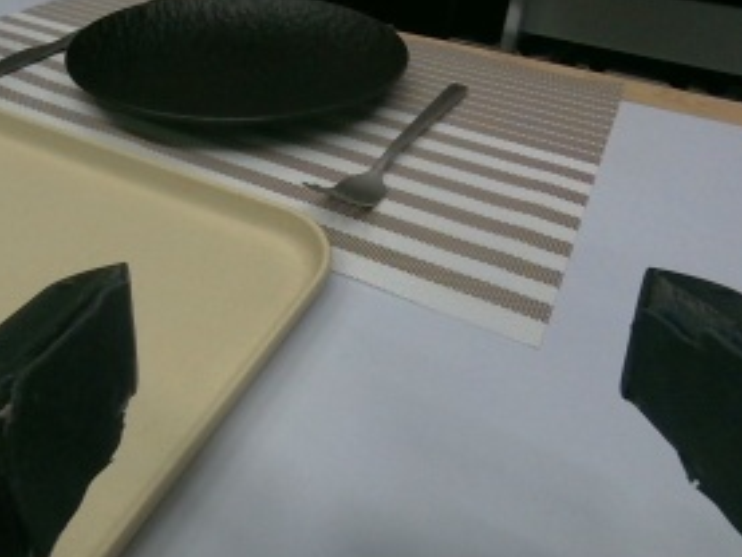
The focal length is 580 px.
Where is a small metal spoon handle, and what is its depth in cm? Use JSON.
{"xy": [454, 95], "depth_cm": 36.6}
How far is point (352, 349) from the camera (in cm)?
20.8
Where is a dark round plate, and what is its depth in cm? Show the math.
Location: (220, 57)
Edge pixels: (68, 57), (405, 57)
Size in pixels = 405 - 68 = 337 px
Actual size: about 20.1 cm
Distance = focal length * actual size / size in pixels = 580 * 20.1 / 337 = 34.6 cm
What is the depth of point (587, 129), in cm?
34.5
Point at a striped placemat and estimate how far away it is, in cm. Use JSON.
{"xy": [464, 239], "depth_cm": 25.7}
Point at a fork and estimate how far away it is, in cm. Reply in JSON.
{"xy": [357, 191], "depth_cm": 28.1}
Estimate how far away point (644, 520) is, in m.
0.16
